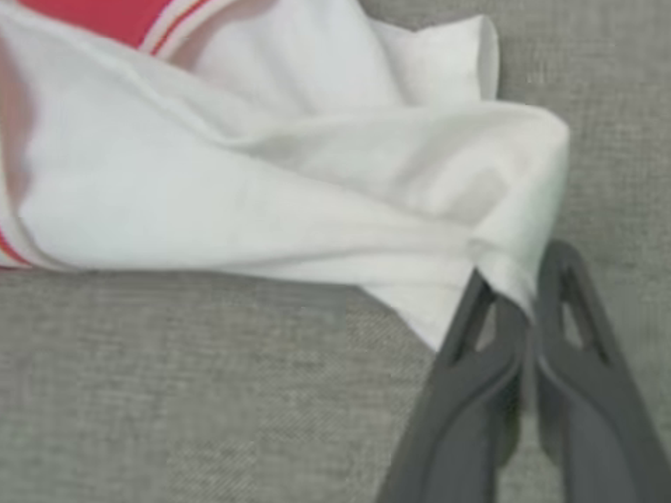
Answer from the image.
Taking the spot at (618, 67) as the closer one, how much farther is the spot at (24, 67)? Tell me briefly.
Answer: 2.7 centimeters, approximately.
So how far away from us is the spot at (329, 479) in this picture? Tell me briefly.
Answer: Depth: 14.0 centimeters.
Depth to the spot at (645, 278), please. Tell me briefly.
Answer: Roughly 13.0 centimeters.
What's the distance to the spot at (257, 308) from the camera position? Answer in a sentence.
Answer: It's 15.6 centimeters away.
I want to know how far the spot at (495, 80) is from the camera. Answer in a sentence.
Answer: It's 15.2 centimeters away.
